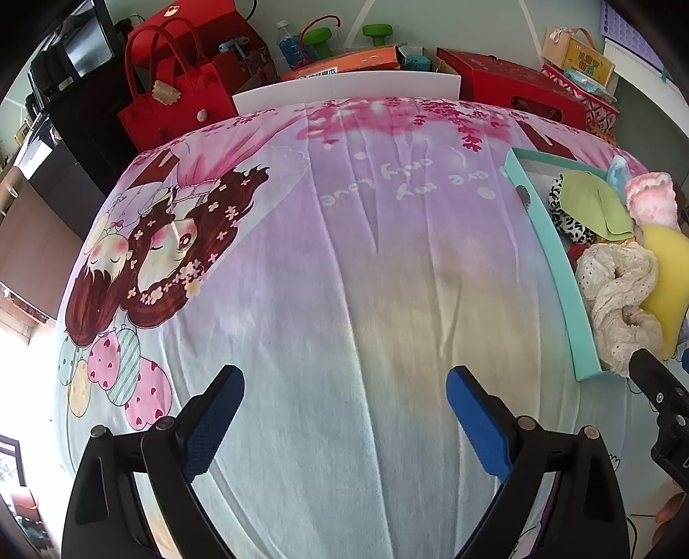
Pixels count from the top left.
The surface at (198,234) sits 22.3 cm from the camera.
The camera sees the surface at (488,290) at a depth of 16.6 cm.
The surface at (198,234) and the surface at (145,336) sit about 10.9 cm from each other.
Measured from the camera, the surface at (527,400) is 12.9 cm away.
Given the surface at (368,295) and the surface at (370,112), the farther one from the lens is the surface at (370,112).
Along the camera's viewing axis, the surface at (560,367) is 13.4 cm out.
